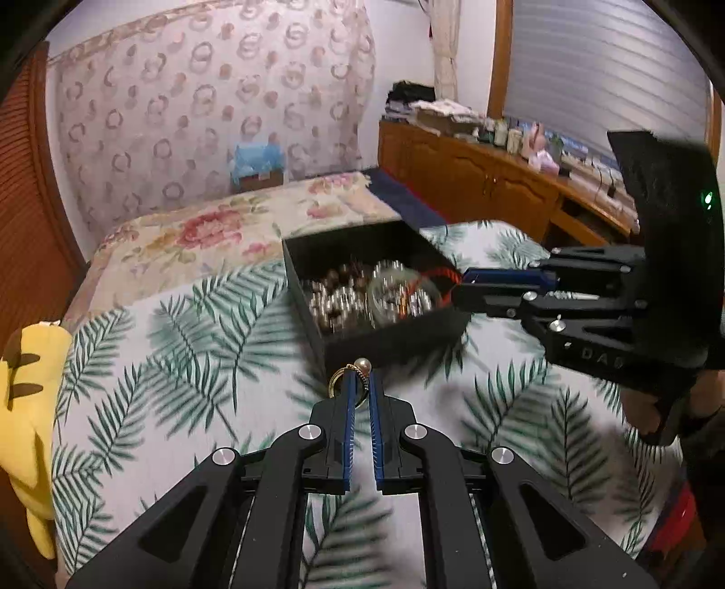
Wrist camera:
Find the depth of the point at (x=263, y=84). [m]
~1.318 meters

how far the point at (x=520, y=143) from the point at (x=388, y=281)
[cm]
~163.9 centimeters

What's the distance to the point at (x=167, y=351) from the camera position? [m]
~0.211 meters

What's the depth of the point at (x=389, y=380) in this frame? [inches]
~8.3 inches

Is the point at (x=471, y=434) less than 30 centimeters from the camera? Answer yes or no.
Yes

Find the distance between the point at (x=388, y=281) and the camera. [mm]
~258 millimeters

